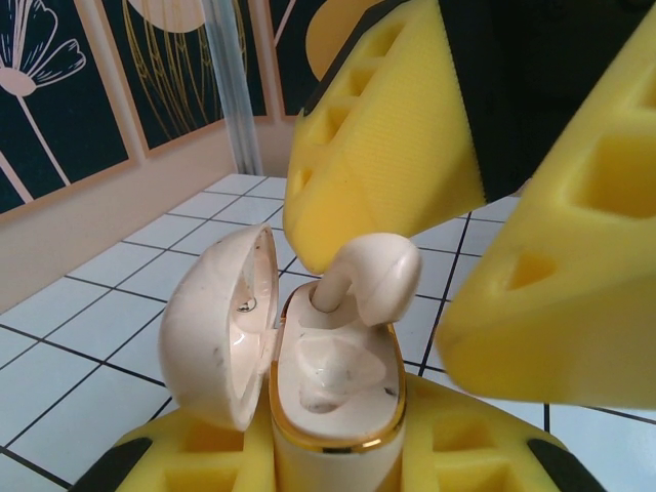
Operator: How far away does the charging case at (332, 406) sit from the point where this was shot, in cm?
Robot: Approx. 6 centimetres
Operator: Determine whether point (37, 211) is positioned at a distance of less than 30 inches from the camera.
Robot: Yes
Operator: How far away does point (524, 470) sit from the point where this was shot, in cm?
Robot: Approx. 6 centimetres
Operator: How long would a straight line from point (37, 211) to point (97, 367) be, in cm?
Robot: Approx. 25 centimetres
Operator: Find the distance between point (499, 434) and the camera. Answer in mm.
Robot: Approx. 64 millimetres
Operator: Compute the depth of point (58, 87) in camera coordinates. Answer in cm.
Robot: Approx. 52 centimetres
